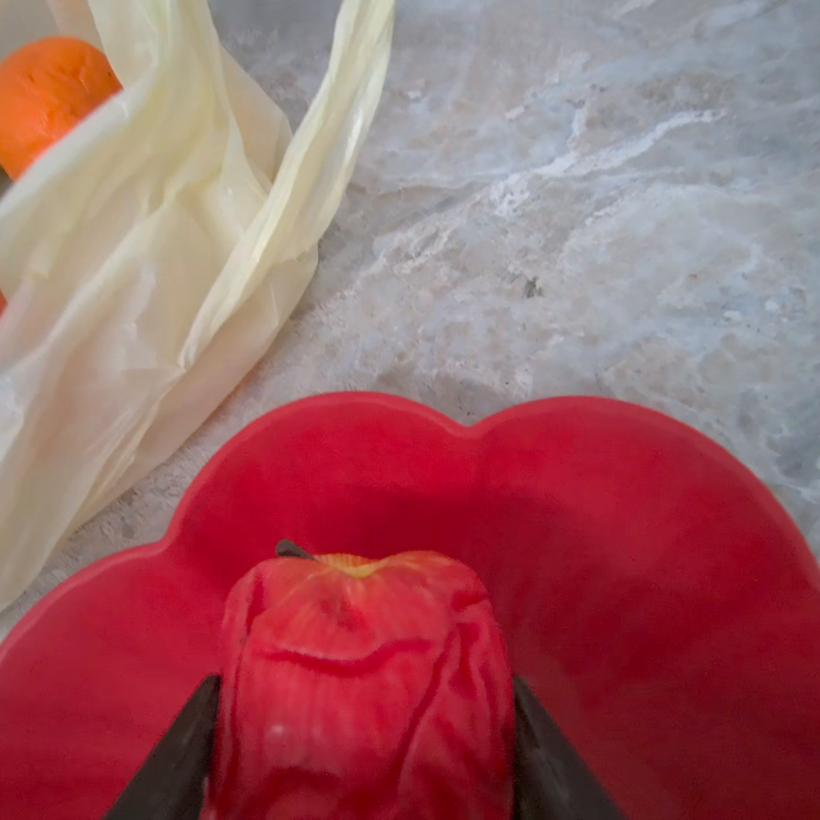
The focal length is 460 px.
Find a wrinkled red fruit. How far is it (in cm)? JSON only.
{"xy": [365, 713], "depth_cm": 6.9}
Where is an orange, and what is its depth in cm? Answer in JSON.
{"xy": [55, 80], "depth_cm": 18.4}
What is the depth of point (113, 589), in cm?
12.7
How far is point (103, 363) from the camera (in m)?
0.133
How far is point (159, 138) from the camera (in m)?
0.135
